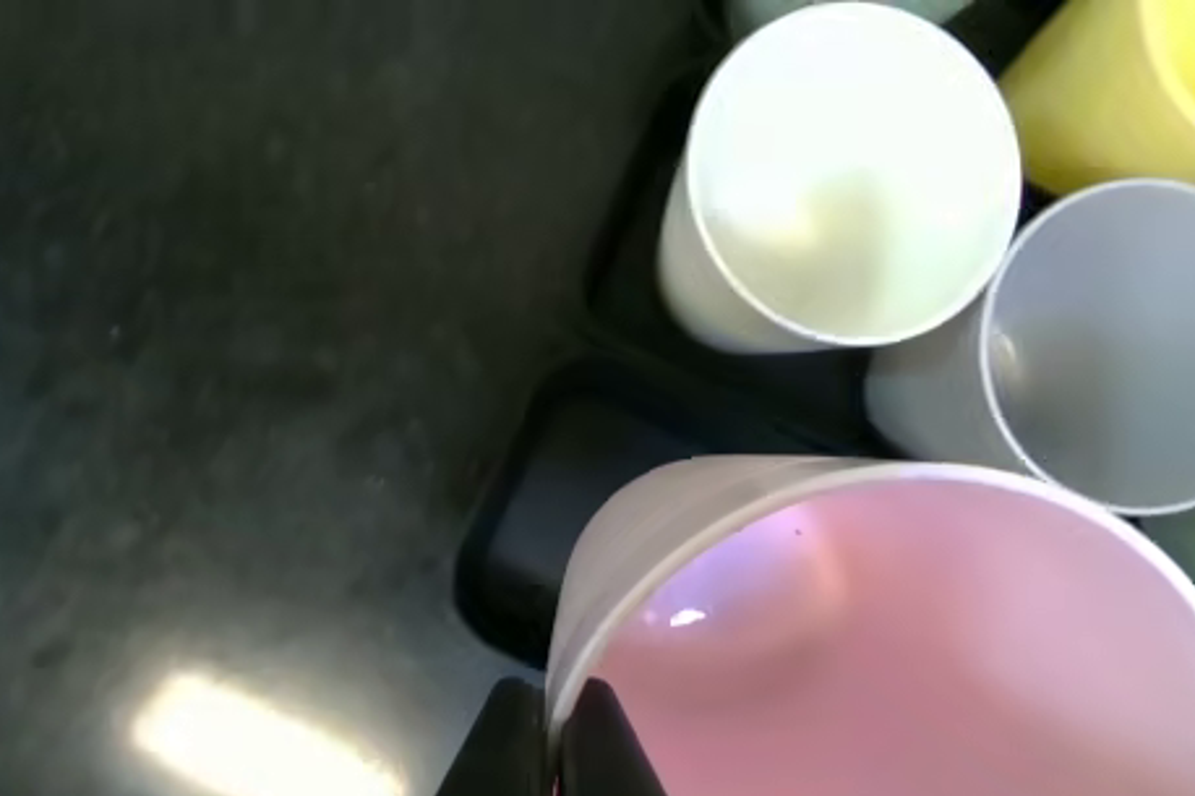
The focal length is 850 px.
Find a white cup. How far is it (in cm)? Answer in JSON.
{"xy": [841, 79], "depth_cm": 20.6}
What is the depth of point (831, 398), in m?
0.268
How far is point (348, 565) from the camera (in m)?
0.268
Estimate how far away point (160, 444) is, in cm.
26.6
